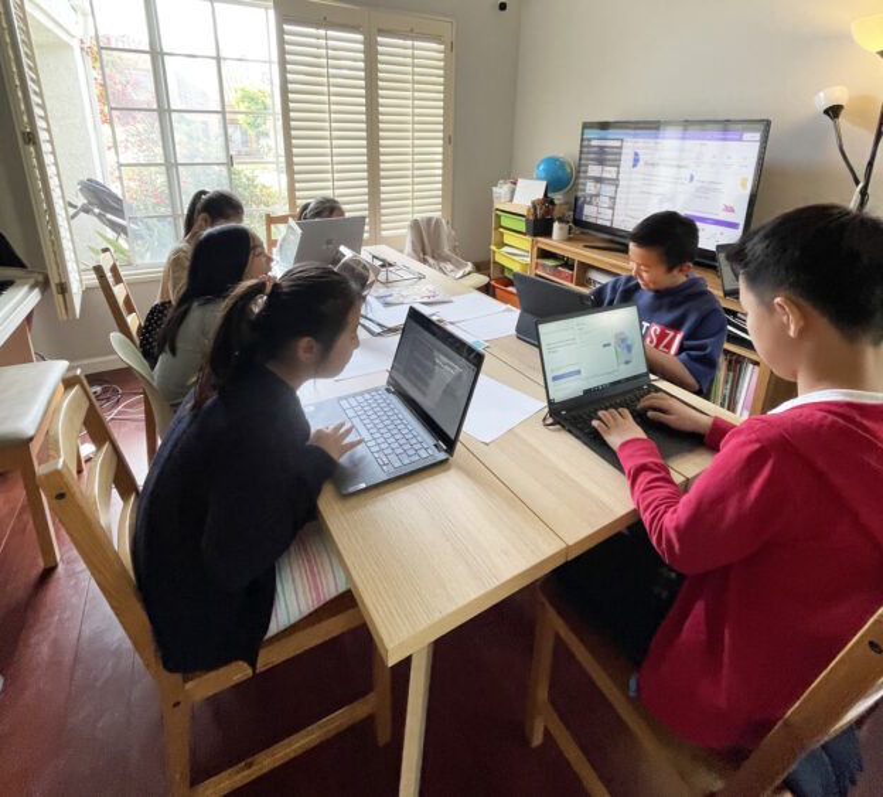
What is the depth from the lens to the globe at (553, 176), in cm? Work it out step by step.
Opposite edges: (554, 154), (554, 195)
Actual size across the line of sight: about 27.2 cm
Apparent size = 195 - 154 = 41 px
Focal length: about 520 px
Distance = focal length * actual size / apparent size = 520 * 27.2 / 41 = 345.0 cm
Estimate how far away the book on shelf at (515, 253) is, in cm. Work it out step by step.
Opposite edges: (495, 251), (530, 257)
Actual size across the line of sight: about 25.4 cm
Apparent size = sqrt((530 - 495)^2 + (257 - 251)^2) = 36 px
Distance = focal length * actual size / apparent size = 520 * 25.4 / 36 = 366.9 cm
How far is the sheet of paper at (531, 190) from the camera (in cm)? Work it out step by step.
Opposite edges: (513, 192), (545, 192)
Actual size across the line of sight: about 21.6 cm
Apparent size = 545 - 513 = 32 px
Distance = focal length * actual size / apparent size = 520 * 21.6 / 32 = 351.0 cm
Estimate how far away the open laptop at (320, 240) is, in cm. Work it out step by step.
Opposite edges: (277, 248), (363, 240)
Actual size across the line of sight: about 35.9 cm
Apparent size = sqrt((363 - 277)^2 + (248 - 240)^2) = 86 px
Distance = focal length * actual size / apparent size = 520 * 35.9 / 86 = 217.1 cm
